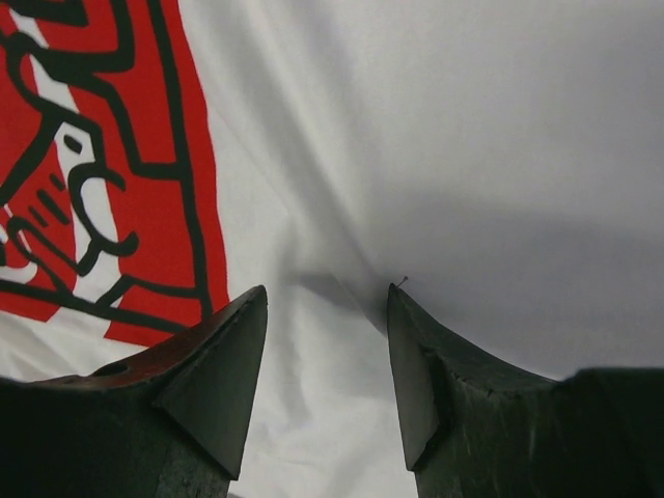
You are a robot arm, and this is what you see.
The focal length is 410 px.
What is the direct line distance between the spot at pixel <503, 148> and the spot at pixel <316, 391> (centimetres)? 13.1 cm
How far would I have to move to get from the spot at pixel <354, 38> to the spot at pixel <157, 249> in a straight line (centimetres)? 12.4 cm
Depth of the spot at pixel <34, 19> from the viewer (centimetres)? 14.8 cm
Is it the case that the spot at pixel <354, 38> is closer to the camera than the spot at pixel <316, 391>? yes
